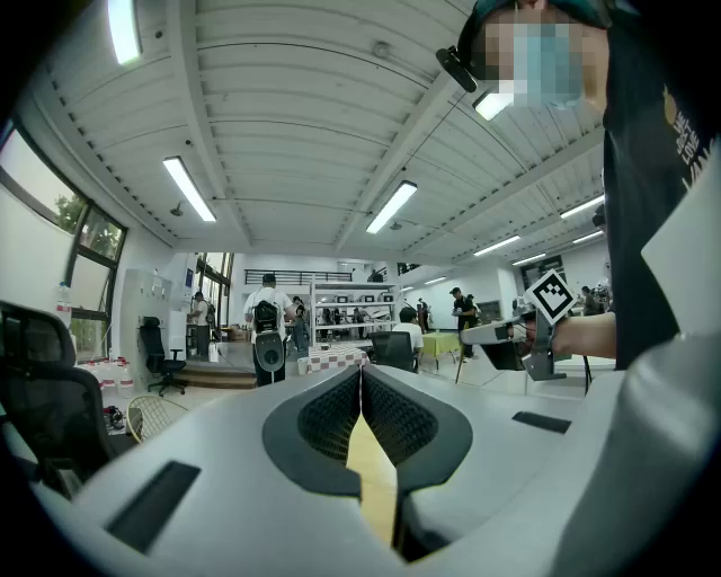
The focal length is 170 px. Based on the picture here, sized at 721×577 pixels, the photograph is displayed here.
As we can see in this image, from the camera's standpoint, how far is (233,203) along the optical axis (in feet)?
6.824

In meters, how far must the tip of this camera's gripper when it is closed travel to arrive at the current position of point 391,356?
1.994

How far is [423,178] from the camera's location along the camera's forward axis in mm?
2123

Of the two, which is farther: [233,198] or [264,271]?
[264,271]

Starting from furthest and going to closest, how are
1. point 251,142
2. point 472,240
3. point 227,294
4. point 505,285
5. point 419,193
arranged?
point 227,294
point 505,285
point 472,240
point 419,193
point 251,142

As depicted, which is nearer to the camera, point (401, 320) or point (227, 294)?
point (401, 320)

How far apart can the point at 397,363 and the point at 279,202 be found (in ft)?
9.206

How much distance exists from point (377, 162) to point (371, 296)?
2613 millimetres

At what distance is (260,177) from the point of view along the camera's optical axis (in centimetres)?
182.1

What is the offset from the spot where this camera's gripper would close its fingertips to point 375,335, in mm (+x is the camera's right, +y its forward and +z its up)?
(159, 1876, -540)

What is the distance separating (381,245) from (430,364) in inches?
124.79

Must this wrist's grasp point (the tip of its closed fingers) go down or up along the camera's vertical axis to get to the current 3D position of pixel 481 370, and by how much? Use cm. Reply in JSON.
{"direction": "down", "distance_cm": 155.5}

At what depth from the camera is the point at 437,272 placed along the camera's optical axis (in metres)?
5.374

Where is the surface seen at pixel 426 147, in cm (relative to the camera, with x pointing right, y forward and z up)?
(75.7, 159.5, 162.8)

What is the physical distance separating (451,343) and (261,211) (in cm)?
452.5

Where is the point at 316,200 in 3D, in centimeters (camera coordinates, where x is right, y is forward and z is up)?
(-71.9, 246.5, 135.2)

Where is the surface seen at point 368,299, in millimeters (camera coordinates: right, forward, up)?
(160, 3745, -297)

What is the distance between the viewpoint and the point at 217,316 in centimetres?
561.0

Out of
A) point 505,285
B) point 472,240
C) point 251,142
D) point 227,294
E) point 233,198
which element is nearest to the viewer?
point 251,142

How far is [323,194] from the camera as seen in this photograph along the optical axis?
235.7 cm

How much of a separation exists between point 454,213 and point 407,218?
962 millimetres

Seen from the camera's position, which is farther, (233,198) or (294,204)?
(294,204)

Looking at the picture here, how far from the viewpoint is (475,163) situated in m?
1.753

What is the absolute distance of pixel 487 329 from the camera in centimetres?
24.2

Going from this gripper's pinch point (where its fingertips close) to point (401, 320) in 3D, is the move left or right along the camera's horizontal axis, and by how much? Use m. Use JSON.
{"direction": "right", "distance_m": 0.550}

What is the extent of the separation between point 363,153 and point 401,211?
1438 millimetres

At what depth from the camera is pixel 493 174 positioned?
1.871 metres
